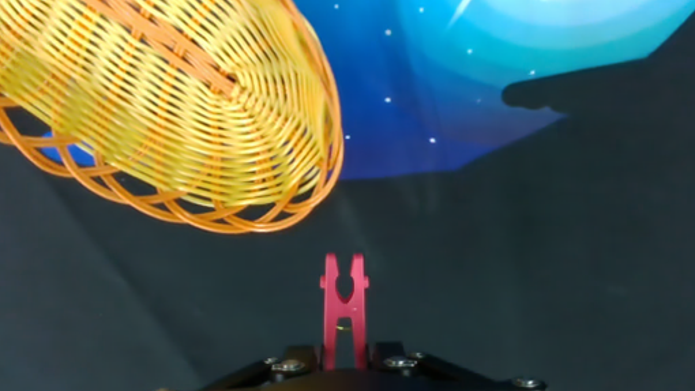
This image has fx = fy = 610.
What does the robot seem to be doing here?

Possibly approaching a basket, jaws empty

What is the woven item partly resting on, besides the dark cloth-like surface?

It is partly on a blue sheet with a starry, sky-like pattern.

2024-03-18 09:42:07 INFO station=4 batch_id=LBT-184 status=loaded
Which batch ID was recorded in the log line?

The recorded batch ID is LBT-184.

How far is the spot at [414, 150] to the basket @ [154, 93] (mm)? Answer in a sentence.

I'd say 131mm.

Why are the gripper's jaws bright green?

The gripper's jaws aren't green; they are pinkish red.

Guess how far the spot at [622, 225] is from the lens. Report lengths in mm. Answer in a sentence.

That's 338mm.

